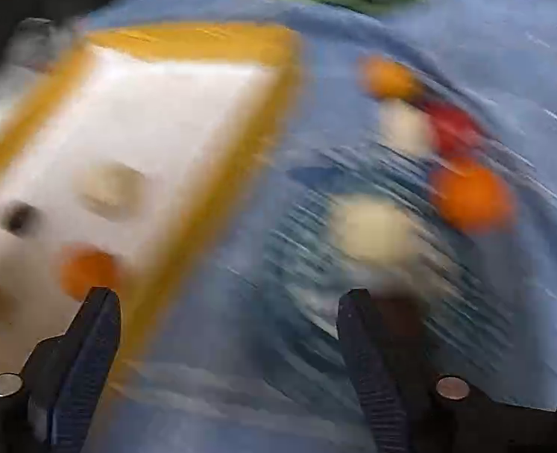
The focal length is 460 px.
Input: Tell me how far into the scene the spot at pixel (412, 147) sits, measured from the camera. I need it in centimetres.
Output: 25.9 centimetres
Input: How far back from the lens is the spot at pixel (300, 140)? I need it in centimetres.
Output: 29.2 centimetres
Input: Taking the spot at pixel (364, 310) as the reference, how far behind it is the spot at pixel (456, 224) in depth? I need it in centimetres.
Output: 11.5 centimetres
